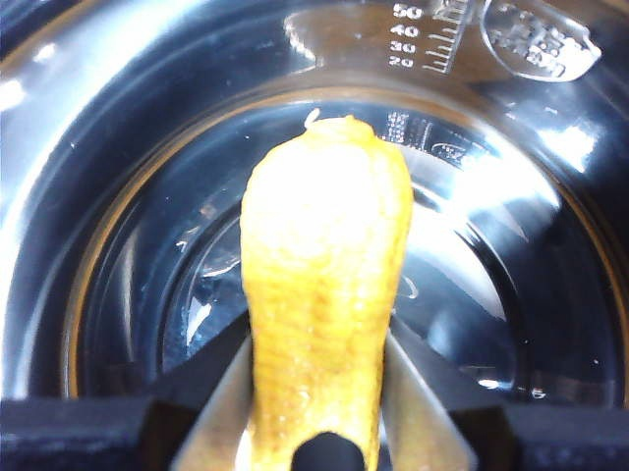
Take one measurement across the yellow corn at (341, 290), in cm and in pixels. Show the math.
True size ≈ 3.5 cm
Edge pixels: (244, 289), (396, 292)
Apparent size = √((396 − 244)² + (292 − 289)²) = 152 px
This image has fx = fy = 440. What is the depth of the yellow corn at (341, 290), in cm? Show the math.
Distance = focal length × true size / apparent size = 440 × 3.5 / 152 = 10.1 cm
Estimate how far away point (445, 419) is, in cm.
7.0
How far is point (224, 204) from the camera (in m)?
0.189
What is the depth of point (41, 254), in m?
0.150
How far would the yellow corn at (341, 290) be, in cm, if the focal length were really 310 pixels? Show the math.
Distance = focal length × true size / apparent size = 310 × 3.5 / 152 = 7.1 cm
